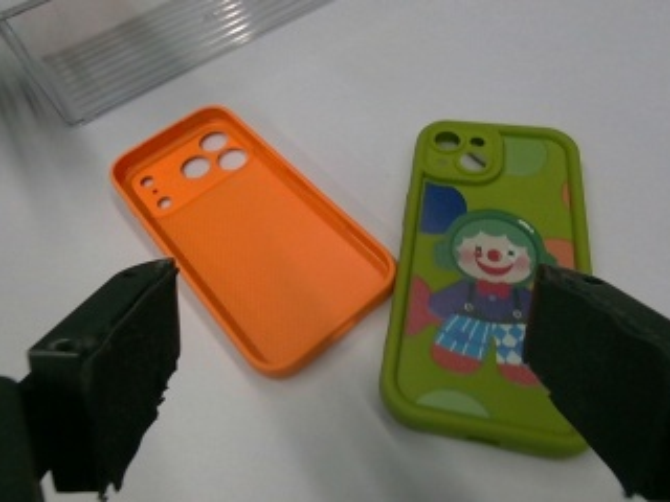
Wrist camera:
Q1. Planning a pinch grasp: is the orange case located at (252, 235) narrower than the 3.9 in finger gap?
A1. Yes.

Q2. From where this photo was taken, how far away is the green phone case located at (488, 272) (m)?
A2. 0.18 m.

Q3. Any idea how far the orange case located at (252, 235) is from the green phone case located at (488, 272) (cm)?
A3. 11 cm.

